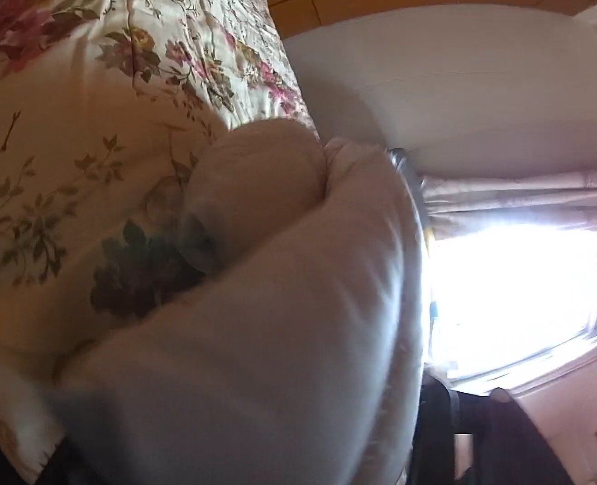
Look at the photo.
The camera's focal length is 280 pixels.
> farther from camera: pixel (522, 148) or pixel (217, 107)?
Pixel (522, 148) sits farther back.
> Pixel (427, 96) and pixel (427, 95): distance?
approx 0.2 in
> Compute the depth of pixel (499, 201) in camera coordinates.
Maybe 46.9 in.
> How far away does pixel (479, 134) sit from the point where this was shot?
Its depth is about 46.8 in.
